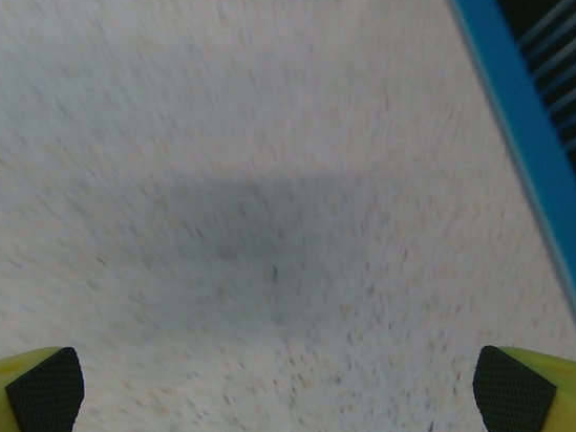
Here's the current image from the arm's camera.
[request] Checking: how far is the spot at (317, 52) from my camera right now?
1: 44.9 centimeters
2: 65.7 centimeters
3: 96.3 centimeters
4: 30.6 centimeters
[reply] 4
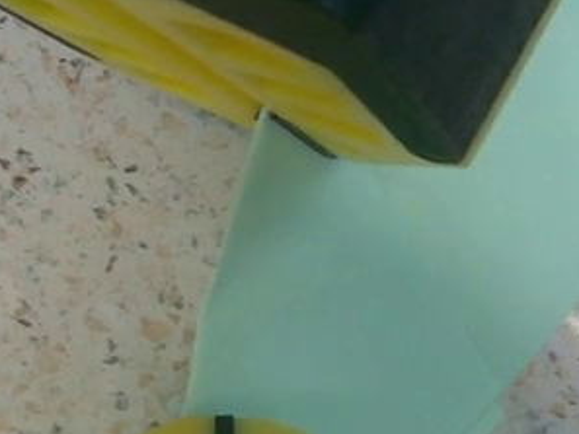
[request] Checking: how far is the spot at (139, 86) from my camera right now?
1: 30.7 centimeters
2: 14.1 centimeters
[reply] 2
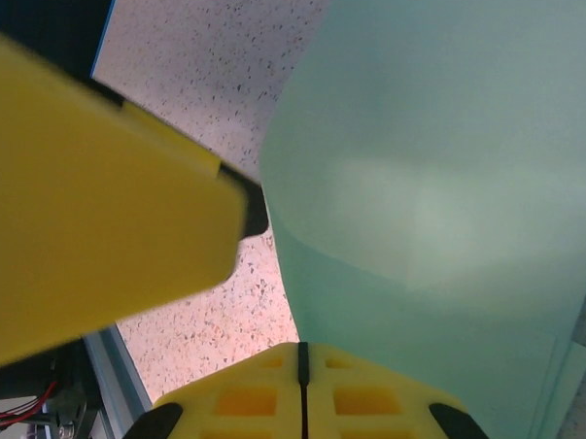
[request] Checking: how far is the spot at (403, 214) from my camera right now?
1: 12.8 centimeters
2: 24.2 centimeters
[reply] 1
